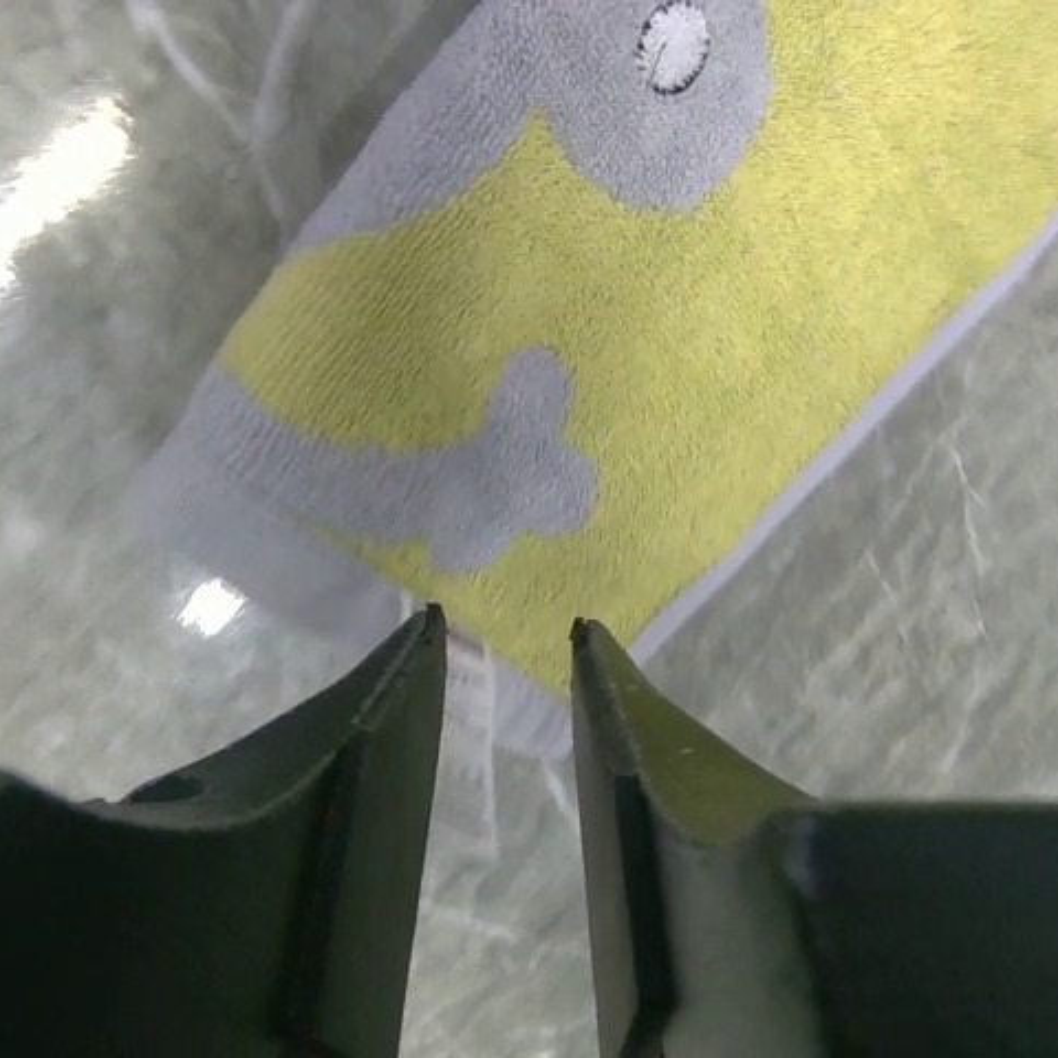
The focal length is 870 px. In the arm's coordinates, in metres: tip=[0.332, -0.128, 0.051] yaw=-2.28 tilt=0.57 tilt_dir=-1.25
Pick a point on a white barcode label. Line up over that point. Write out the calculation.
White barcode label: at (463, 805)
Going straight down, the gripper lands at: (457, 548)
Error right in the image ≈ 0.001 m
Error up in the image ≈ -0.077 m
Image right, in the arm's axes = (cos(yaw), sin(yaw)) = (cos(-2.28), sin(-2.28)) = (-0.651, -0.759)
Image up, in the arm's axes = (-sin(yaw), cos(yaw)) = (0.759, -0.651)
Move = error right · image right + error up · image up = 0.001 · (-0.651, -0.759) + (-0.077) · (0.759, -0.651) = (-0.059, 0.049) m
New position = tip + move = (0.332, -0.128) + (-0.059, 0.049) = (0.273, -0.079) m
Length of the move = √((-0.059)² + 0.049²) = 0.077 m
Lined up already (within 0.02 m)? 0.077 ≥ 0.02, so no
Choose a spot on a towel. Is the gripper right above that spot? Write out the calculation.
Towel: at (624, 274)
Going straight down, the gripper lands at: (457, 548)
Error right in the image ≈ 0.035 m
Error up in the image ≈ 0.055 m
Image right, in the arm's axes = (cos(yaw), sin(yaw)) = (cos(-2.28), sin(-2.28)) = (-0.651, -0.759)
Image up, in the arm's axes = (-sin(yaw), cos(yaw)) = (0.759, -0.651)
Move = error right · image right + error up · image up = 0.035 · (-0.651, -0.759) + 0.055 · (0.759, -0.651) = (0.019, -0.062) m
New position = tip + move = (0.332, -0.128) + (0.019, -0.062) = (0.351, -0.190) m
Length of the move = √(0.019² + (-0.062)²) = 0.065 m
Lined up (within 0.02 m)? 0.065 ≥ 0.02, so no
